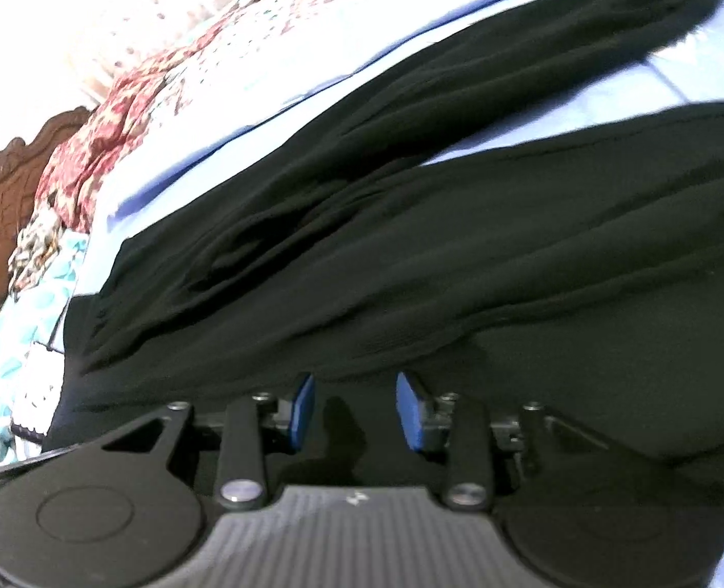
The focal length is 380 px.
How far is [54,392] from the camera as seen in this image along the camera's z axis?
17.36 inches

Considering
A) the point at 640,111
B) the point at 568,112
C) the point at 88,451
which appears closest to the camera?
the point at 88,451

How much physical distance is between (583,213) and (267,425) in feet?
0.525

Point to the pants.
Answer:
[465,247]

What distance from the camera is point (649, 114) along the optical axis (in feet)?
0.503

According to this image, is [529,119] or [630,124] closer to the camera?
[630,124]

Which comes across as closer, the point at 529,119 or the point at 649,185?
the point at 649,185

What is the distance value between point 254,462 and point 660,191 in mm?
192

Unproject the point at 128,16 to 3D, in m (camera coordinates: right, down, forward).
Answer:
(-0.898, -1.078, 0.977)

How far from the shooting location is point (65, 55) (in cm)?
103.5

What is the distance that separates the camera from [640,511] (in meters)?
0.042

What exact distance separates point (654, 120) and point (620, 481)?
201mm

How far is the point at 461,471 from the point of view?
61 mm

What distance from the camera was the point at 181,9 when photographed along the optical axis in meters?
0.996

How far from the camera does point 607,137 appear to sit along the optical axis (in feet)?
0.543

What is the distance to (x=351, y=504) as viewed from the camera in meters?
0.055

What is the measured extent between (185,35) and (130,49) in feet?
0.898

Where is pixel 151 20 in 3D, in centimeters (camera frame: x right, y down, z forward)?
(-79.8, -104.4, 101.5)
